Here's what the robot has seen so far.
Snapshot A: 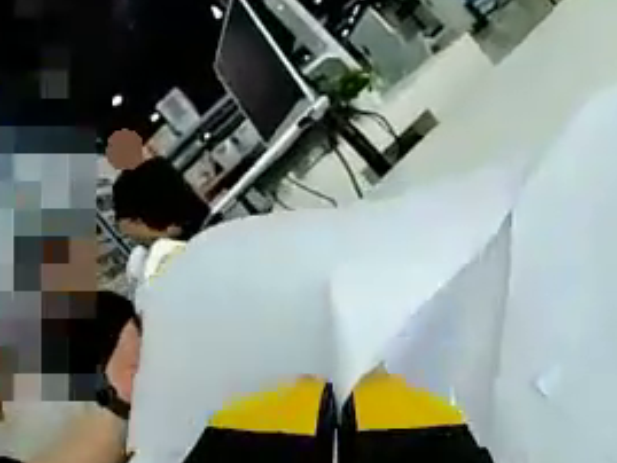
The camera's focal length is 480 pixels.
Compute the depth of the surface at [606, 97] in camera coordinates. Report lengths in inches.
10.0
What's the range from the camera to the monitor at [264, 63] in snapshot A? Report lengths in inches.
31.4
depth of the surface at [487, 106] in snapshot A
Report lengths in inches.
20.2
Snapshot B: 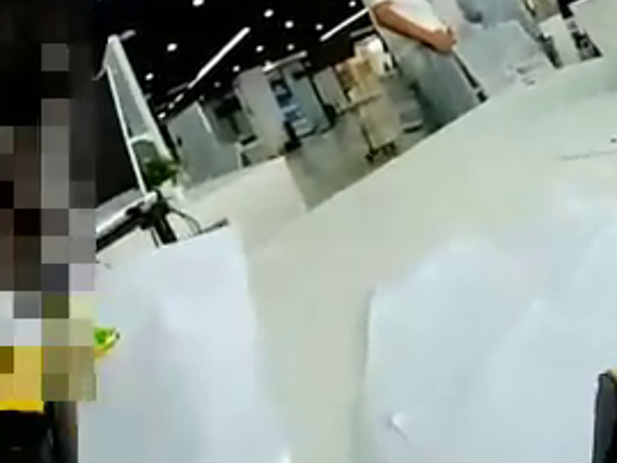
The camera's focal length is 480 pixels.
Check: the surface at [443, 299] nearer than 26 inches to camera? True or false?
true
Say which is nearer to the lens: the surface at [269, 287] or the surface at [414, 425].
surface at [414, 425]
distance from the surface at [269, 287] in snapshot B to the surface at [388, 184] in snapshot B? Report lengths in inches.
11.5
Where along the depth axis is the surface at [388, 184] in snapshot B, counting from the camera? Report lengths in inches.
29.2
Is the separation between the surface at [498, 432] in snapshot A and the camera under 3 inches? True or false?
false
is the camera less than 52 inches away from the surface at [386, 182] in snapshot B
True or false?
true
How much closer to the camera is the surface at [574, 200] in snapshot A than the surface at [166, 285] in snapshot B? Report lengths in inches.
8.0
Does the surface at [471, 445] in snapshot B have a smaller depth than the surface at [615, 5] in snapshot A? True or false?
true
